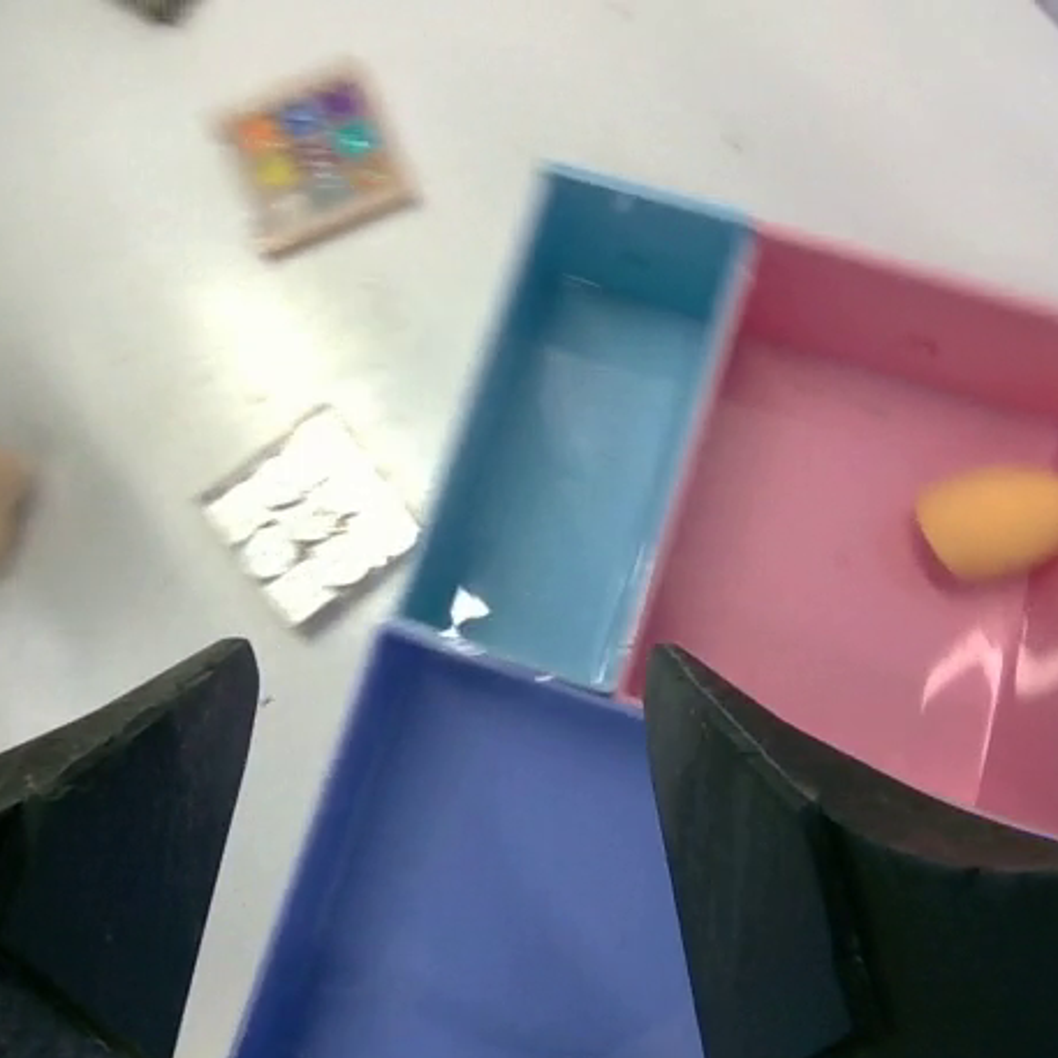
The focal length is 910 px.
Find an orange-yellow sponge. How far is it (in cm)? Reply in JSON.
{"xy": [994, 522], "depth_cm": 31.1}
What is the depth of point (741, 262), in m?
0.302
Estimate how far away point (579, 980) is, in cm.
33.2
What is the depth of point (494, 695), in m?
0.351
